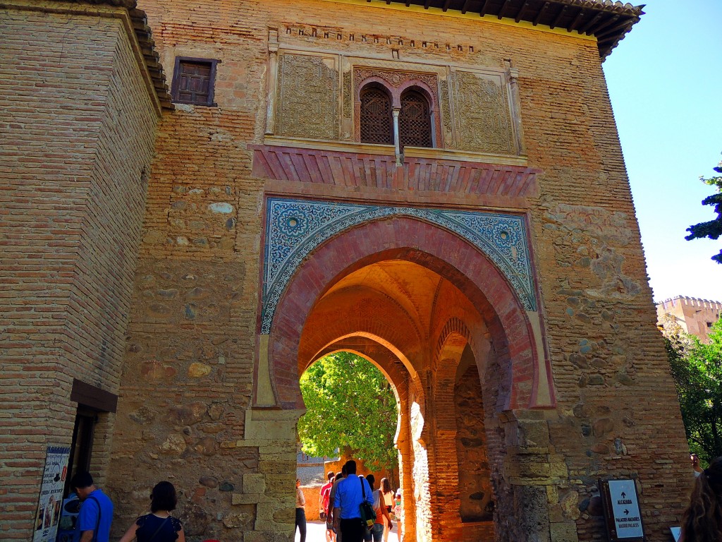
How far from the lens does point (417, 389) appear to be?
32.7 ft

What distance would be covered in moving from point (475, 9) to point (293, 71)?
9.72 ft

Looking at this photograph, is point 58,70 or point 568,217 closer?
point 58,70

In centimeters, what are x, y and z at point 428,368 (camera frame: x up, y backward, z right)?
(-173, -976, 120)

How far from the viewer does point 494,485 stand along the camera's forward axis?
685 cm

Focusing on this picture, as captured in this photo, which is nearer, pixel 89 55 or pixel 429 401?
pixel 89 55

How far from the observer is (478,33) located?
794cm

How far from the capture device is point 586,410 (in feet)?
20.6

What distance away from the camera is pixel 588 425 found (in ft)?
20.4

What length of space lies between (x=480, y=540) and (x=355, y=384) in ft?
21.4

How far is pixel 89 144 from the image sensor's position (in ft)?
15.5

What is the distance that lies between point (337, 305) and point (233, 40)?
16.1 feet

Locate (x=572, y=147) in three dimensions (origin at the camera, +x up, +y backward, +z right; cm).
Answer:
(172, -759, 294)

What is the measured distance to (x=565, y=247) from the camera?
22.9 ft

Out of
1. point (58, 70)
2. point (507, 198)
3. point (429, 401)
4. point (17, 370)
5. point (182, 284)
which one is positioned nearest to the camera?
point (17, 370)

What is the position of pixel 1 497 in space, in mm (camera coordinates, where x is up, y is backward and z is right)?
(-1540, -3721, -2441)

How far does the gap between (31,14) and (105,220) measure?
6.62 ft

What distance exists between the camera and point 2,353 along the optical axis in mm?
4035

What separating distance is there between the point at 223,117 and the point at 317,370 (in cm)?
1058

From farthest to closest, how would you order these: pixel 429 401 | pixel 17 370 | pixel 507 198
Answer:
pixel 429 401, pixel 507 198, pixel 17 370

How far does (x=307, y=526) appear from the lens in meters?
15.1

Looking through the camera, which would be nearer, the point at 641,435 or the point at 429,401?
the point at 641,435

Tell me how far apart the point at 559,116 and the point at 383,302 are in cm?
450
